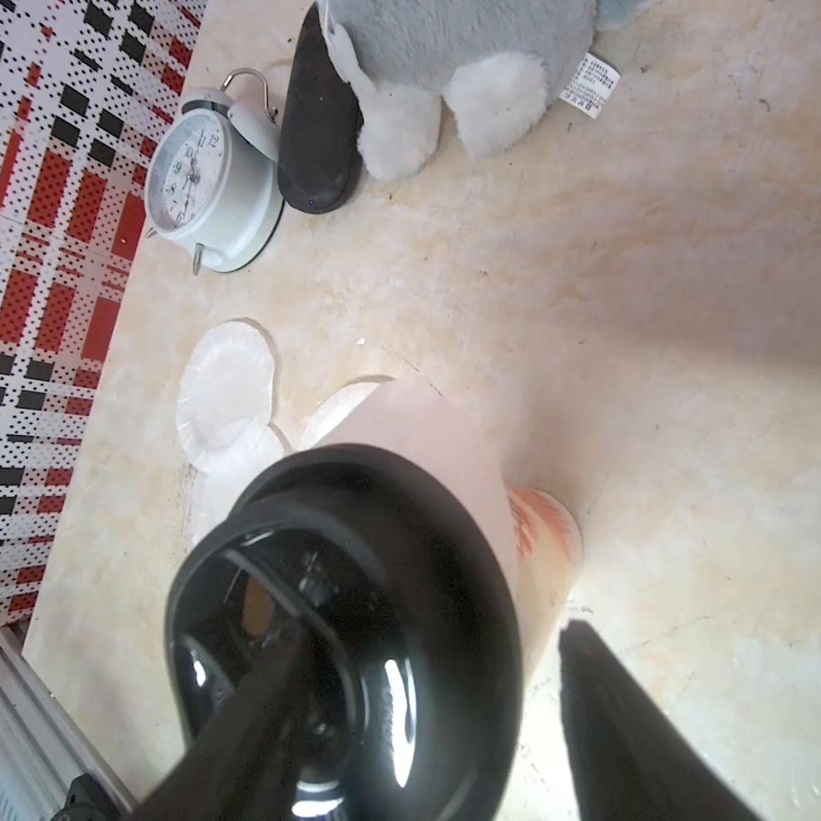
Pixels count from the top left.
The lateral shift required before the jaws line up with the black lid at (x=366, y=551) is 13 millimeters to the left.
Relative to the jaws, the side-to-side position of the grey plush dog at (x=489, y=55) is 29 millimeters to the right.
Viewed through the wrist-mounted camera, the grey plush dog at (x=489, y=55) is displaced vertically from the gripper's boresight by 134 millimeters up.
